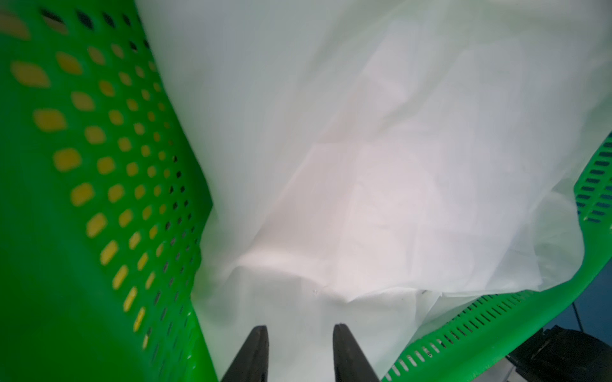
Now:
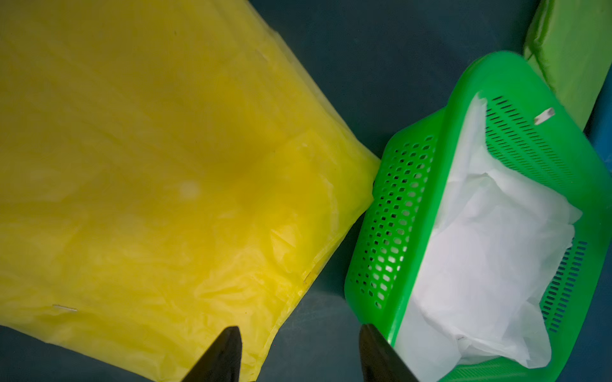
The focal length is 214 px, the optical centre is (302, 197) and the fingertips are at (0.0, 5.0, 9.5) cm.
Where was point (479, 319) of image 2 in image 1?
[453, 273]
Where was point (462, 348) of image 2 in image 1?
[425, 309]
